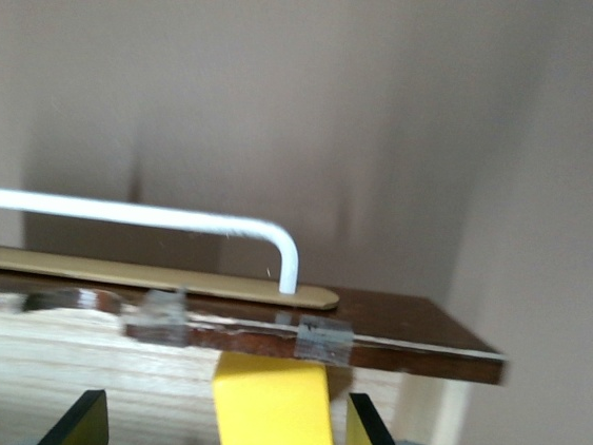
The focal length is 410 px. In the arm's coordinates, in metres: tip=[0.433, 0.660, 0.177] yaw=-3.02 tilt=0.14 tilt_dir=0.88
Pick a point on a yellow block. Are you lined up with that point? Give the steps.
Yellow block: pixel (273, 416)
Where the gripper would land: (241, 369)
Gap right in the image: about 0.015 m
Gap up in the image: about -0.023 m
Image right, in the arm's axes = (cos(yaw), sin(yaw)) = (cos(-3.02), sin(-3.02)) = (-0.993, -0.121)
Image up, in the arm's axes = (-sin(yaw), cos(yaw)) = (0.121, -0.993)
Move = gap right * image right + gap up * image up = 0.015 * (-0.993, -0.121) + (-0.023) * (0.121, -0.993) = (-0.018, 0.021) m
New position = tip + move = (0.433, 0.660) + (-0.018, 0.021) = (0.415, 0.681) m
Length of the move = sqrt((-0.018)^2 + 0.021^2) = 0.028 m
Lined up (within 0.02 m)? 0.028 >= 0.02, so no
